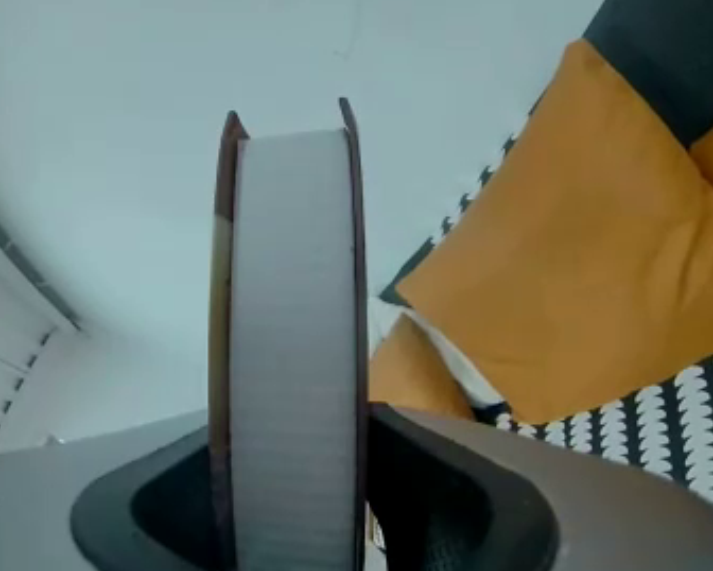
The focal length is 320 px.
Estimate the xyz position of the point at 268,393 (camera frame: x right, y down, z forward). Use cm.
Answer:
(-2.2, 2.8, 7.8)

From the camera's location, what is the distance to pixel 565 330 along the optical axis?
401 mm

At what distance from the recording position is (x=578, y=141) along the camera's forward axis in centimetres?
30.2

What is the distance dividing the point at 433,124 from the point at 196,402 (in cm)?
285.6

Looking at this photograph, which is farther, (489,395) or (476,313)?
(489,395)

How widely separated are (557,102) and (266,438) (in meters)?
0.42

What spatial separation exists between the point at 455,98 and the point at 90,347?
3318 millimetres

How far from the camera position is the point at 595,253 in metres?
0.33

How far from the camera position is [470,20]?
339mm

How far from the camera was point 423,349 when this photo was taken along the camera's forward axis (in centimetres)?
75.6

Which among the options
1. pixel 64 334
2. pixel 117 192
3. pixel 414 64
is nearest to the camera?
pixel 414 64

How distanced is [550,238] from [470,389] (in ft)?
1.45

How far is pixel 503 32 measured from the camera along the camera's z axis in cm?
34.3

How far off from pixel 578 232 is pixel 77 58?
0.96m

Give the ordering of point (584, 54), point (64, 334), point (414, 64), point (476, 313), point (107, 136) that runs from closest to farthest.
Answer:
point (584, 54), point (414, 64), point (476, 313), point (107, 136), point (64, 334)

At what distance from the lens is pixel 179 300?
4.346 feet

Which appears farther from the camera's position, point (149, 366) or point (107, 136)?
point (149, 366)

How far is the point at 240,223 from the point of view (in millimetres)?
81

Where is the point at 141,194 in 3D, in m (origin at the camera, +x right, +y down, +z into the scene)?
(-0.621, -0.257, 0.780)

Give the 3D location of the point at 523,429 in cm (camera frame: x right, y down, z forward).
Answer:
(33.4, 29.0, 60.0)

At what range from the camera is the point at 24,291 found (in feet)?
5.86

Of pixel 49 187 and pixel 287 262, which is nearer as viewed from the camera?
pixel 287 262

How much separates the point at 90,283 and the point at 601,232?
7.159 feet
